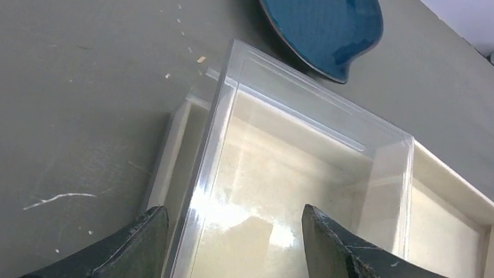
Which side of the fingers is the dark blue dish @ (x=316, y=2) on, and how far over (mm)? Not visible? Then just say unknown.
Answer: Right 84 mm.
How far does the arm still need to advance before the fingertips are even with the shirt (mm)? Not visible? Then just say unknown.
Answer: unknown
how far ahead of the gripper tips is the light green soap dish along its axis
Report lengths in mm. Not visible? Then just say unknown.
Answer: unknown
